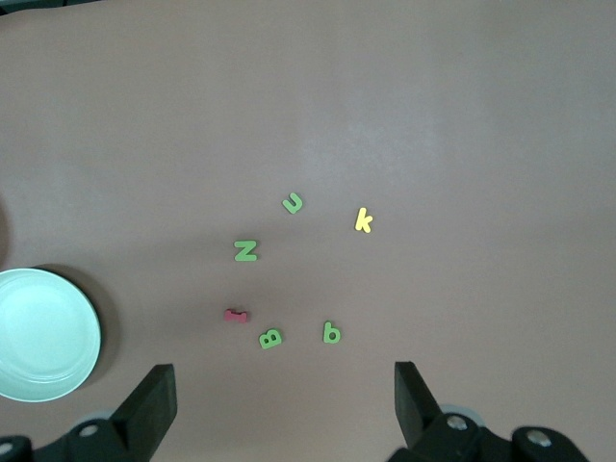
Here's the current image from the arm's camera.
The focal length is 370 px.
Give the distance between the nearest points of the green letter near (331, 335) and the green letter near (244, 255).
around 14.0 cm

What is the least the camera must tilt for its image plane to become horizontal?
around 6 degrees

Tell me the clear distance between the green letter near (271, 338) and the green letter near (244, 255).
around 10.5 cm

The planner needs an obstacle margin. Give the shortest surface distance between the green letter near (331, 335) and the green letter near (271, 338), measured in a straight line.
around 6.3 cm

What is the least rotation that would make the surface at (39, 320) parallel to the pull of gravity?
around 89 degrees

